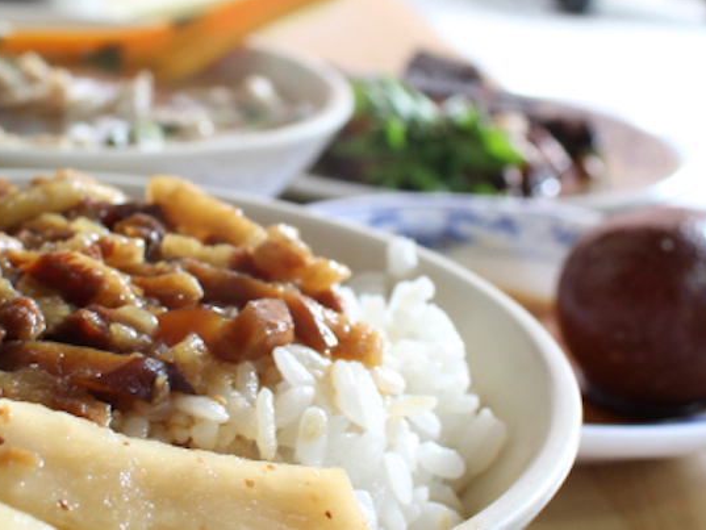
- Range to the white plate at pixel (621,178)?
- Around 20.9 inches.
